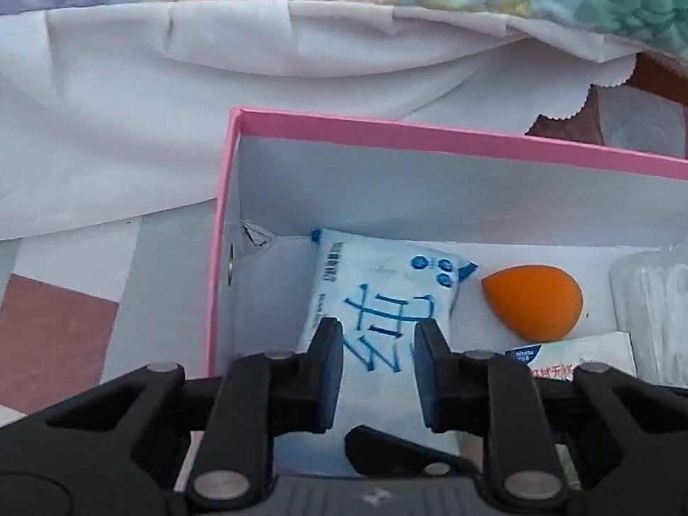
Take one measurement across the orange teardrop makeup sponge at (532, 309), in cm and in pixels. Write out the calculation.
Real size ≈ 3.9 cm
Edge pixels: (532, 265), (532, 341)
Apparent size = 341 − 265 = 76 px
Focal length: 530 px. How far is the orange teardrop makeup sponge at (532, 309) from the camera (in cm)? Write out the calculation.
Distance from the camera = focal length × real size / apparent size = 530 × 3.9 / 76 = 27.2 cm
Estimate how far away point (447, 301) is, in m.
0.244
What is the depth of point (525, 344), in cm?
26.4
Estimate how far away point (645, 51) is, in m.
0.236
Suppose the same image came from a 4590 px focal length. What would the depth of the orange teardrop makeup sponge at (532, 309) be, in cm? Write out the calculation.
Distance from the camera = focal length × real size / apparent size = 4590 × 3.9 / 76 = 235.5 cm
